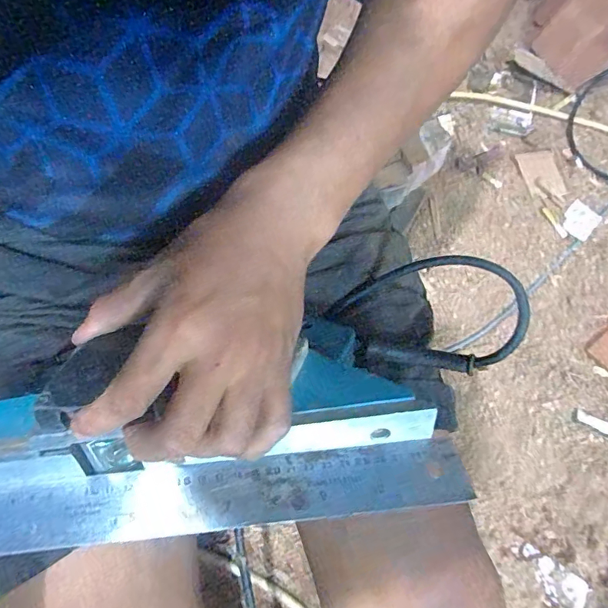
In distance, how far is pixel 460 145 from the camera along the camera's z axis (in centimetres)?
68.0

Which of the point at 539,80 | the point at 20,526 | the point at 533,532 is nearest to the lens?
the point at 20,526

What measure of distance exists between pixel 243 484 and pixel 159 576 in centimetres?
12.6

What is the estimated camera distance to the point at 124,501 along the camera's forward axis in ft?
0.826

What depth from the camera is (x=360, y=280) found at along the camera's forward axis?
14.31 inches

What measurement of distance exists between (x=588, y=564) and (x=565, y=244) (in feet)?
1.204

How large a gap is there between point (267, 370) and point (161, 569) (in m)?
0.196

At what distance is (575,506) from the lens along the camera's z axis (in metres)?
0.518

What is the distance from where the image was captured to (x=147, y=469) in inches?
10.31

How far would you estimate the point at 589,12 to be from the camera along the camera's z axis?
2.308 feet

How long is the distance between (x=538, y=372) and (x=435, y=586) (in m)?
0.335

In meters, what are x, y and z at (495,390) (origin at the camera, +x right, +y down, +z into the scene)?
(0.215, 0.097, 0.563)

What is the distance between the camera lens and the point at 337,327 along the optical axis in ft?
1.138

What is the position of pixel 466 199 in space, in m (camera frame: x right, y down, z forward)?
(0.212, -0.139, 0.647)

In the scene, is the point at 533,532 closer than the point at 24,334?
No

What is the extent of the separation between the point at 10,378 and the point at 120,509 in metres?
0.138

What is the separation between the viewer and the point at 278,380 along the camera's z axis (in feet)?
0.776

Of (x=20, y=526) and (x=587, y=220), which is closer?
(x=20, y=526)

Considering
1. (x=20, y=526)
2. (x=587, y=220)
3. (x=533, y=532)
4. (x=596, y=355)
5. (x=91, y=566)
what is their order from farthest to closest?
(x=587, y=220) > (x=596, y=355) > (x=533, y=532) > (x=91, y=566) > (x=20, y=526)

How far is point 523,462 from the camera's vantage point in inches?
21.02

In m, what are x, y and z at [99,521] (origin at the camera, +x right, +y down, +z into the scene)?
(-0.107, 0.114, 0.245)

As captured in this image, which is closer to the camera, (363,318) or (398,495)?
(398,495)

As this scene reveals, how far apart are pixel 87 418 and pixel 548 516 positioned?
0.484 metres
